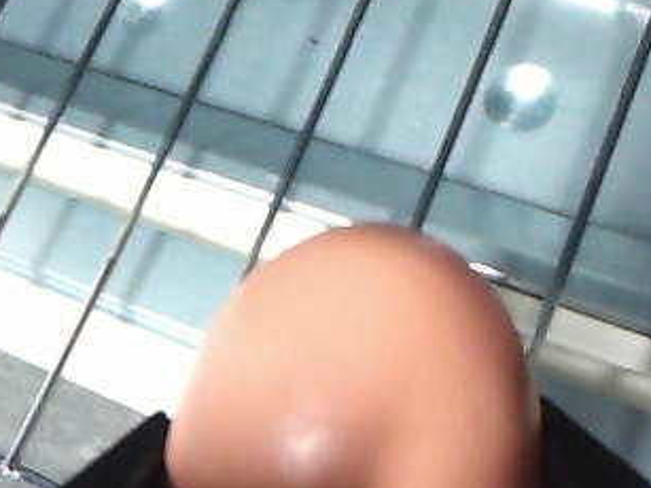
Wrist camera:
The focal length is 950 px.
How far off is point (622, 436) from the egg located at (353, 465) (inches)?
3.3 inches
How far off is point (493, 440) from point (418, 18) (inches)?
5.9 inches
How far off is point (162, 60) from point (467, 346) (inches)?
6.4 inches
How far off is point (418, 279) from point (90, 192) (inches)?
4.8 inches
